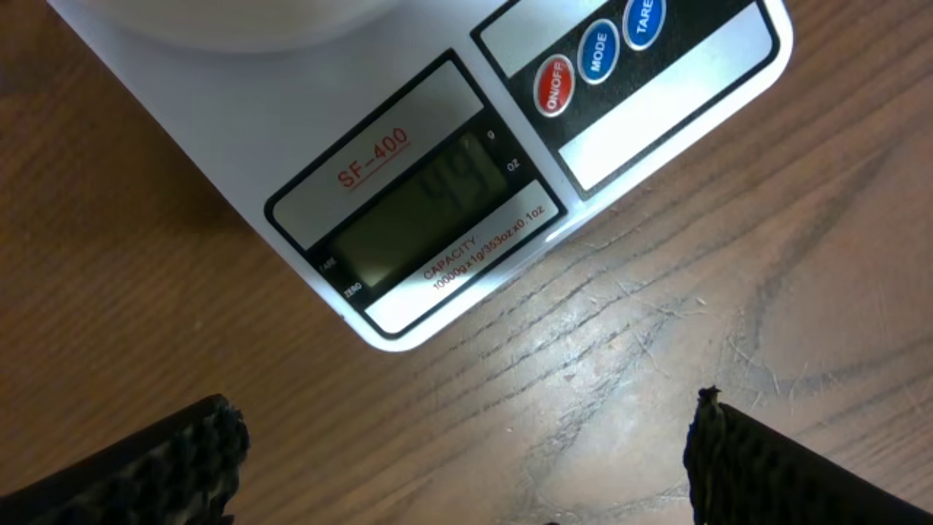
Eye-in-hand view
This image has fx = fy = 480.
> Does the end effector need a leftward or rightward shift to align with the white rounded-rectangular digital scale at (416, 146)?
I'm going with left.
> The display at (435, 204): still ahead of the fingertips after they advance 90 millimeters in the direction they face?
no
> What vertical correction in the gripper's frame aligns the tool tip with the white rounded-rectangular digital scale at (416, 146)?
It's 4.4 centimeters up in the gripper's frame.
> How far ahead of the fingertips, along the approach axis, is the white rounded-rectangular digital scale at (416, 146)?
6.0 centimeters.
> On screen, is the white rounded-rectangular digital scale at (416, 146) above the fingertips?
Yes.
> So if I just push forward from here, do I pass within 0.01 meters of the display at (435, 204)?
no
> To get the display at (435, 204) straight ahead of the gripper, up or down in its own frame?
The gripper should go up.
